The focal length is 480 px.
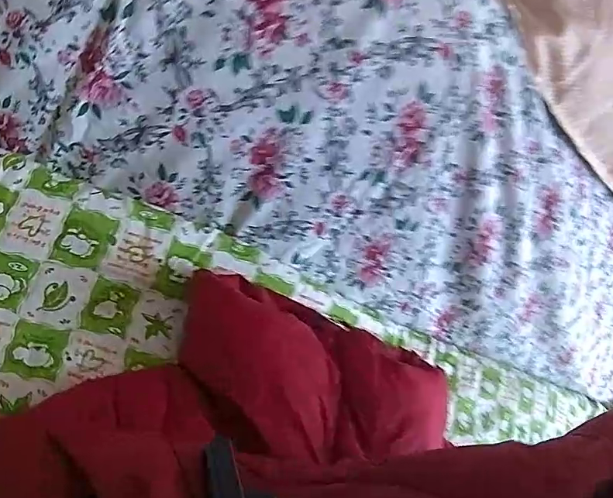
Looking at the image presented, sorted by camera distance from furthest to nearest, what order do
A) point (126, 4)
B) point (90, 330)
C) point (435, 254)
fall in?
1. point (435, 254)
2. point (90, 330)
3. point (126, 4)

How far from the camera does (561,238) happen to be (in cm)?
48.6

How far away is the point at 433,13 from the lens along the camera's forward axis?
0.322m

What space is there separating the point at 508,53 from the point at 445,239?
0.189 meters

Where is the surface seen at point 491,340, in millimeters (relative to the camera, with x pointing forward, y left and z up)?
(557, -235, -101)

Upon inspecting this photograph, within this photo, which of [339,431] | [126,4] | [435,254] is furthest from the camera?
[435,254]

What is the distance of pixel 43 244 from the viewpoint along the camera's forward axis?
0.309 meters

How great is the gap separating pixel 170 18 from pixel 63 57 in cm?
7.9

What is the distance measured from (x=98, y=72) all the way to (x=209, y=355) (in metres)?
0.213

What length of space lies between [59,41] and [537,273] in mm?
513

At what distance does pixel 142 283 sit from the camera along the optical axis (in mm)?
344

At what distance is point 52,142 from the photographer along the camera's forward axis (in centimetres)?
32.8

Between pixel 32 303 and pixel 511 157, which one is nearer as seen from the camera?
pixel 32 303

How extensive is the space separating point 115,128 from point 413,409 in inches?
13.00

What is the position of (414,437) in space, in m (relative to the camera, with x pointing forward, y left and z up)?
(0.381, -0.099, -0.154)

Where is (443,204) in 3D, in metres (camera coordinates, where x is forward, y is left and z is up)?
(0.430, -0.128, 0.044)

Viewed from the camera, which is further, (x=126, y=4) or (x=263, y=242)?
(x=263, y=242)

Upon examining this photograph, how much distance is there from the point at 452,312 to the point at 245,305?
0.935 ft

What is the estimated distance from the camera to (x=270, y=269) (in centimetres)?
41.3

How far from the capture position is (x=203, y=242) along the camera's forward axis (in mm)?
381

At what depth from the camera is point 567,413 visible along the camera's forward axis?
638 mm

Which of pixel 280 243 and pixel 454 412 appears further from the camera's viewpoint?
pixel 454 412

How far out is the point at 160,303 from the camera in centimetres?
35.3
